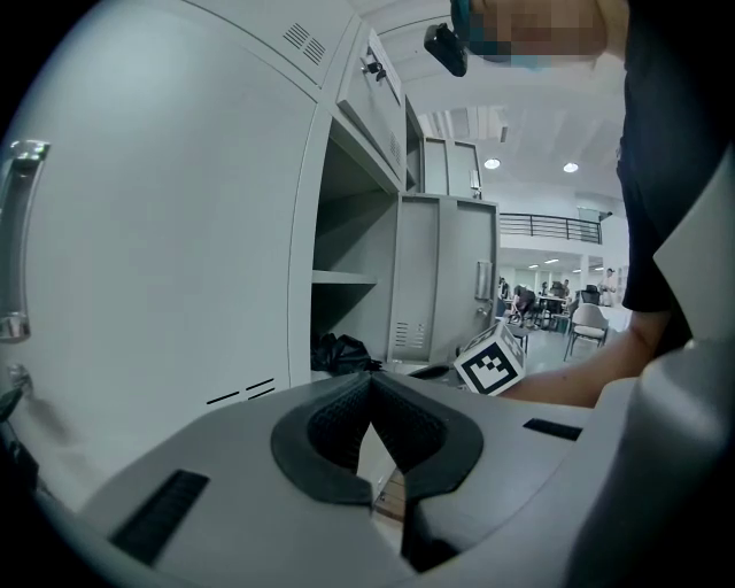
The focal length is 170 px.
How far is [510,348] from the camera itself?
168mm

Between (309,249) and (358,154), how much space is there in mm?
212

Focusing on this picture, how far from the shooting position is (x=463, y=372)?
188mm

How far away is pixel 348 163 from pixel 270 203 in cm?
23.5

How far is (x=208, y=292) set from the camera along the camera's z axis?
0.313 feet

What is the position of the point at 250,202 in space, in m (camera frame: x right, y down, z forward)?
(-0.094, -0.072, 0.114)

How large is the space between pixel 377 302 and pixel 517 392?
0.346 m

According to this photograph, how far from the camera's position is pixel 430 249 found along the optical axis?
39.9 cm

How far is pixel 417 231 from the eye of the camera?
401 millimetres

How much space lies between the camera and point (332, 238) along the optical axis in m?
0.513

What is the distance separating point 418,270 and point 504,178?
478.9 cm

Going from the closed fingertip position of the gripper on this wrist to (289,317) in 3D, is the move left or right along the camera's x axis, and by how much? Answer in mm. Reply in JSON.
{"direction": "left", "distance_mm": 85}

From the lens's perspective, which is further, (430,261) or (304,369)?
(430,261)

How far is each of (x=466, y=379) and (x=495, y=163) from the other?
5.045m

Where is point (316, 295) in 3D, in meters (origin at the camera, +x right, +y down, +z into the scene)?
(-0.171, 0.011, 0.555)

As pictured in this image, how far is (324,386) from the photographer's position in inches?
3.46

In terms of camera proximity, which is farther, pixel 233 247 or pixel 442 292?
pixel 442 292

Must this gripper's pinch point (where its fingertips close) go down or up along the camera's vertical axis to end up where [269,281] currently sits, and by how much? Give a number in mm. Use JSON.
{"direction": "up", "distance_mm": 62}

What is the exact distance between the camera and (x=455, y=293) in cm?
39.6

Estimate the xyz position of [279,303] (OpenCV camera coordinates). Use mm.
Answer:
(-82, 11, 150)

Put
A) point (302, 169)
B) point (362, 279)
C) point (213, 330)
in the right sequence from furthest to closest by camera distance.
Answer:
point (362, 279)
point (302, 169)
point (213, 330)

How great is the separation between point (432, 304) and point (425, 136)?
2.576 feet

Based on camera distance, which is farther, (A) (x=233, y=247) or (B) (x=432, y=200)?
(B) (x=432, y=200)

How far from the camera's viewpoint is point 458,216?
1.252ft

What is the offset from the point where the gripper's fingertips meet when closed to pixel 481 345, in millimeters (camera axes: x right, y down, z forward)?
(128, 10, 71)

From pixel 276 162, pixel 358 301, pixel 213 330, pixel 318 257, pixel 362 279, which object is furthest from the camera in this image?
pixel 318 257

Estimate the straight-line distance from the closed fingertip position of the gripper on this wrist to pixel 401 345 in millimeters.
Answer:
339
